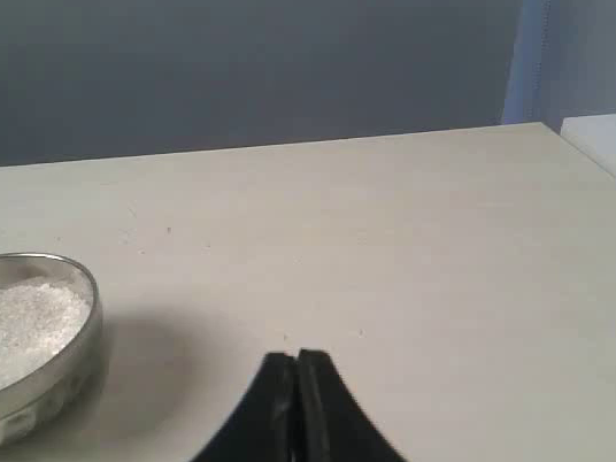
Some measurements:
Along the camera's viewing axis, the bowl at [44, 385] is 0.294 m out.
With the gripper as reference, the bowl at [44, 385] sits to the left.
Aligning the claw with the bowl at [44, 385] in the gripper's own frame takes 0.130 m left and 0.100 m down.
